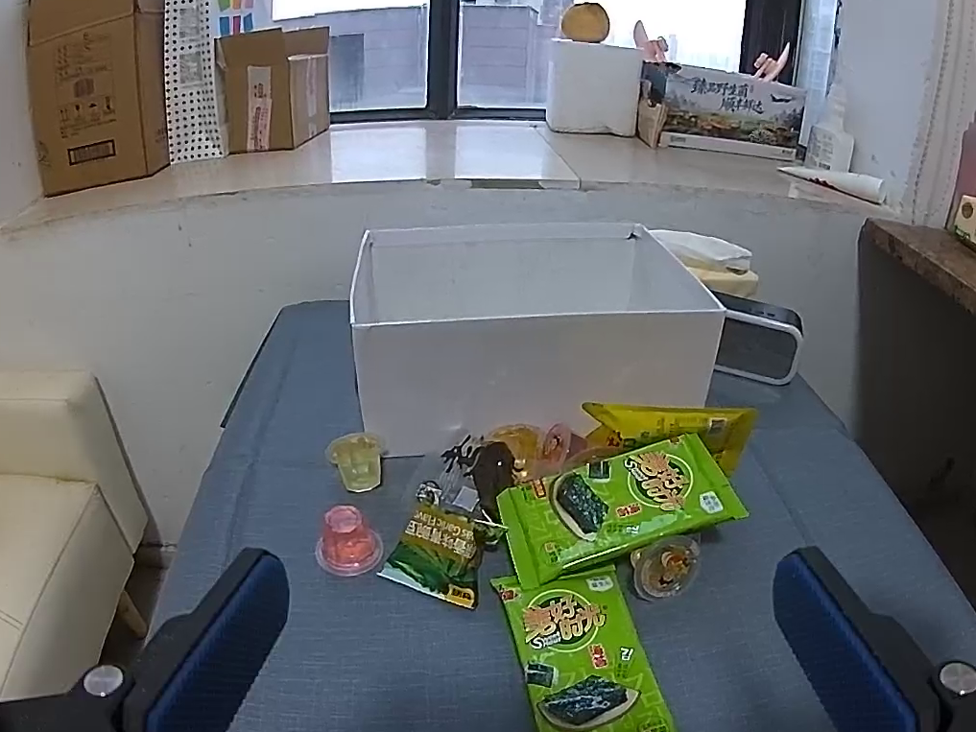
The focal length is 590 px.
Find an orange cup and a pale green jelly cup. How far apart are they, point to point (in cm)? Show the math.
Orange cup: at (667, 567), depth ≈ 35.3 cm
Pale green jelly cup: at (357, 463), depth ≈ 42.1 cm
Gap across the image ≈ 22.2 cm
Depth gap = 42.1 - 35.3 = 6.8 cm
Total distance = √(gap across the image² + depth gap²) = √(22.2² + 6.8²) = 23.2 cm
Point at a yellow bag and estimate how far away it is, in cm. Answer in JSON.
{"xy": [678, 423], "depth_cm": 41.1}
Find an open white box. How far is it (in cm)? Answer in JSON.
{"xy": [537, 351], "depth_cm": 43.3}
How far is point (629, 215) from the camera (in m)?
0.761
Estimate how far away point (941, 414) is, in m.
1.089
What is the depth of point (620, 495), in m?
0.377
